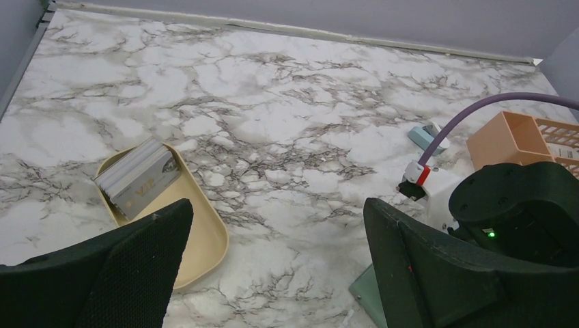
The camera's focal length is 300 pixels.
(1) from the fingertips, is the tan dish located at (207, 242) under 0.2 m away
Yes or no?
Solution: No.
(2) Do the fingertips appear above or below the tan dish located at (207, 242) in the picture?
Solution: Above.
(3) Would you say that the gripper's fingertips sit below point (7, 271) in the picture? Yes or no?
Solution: No.
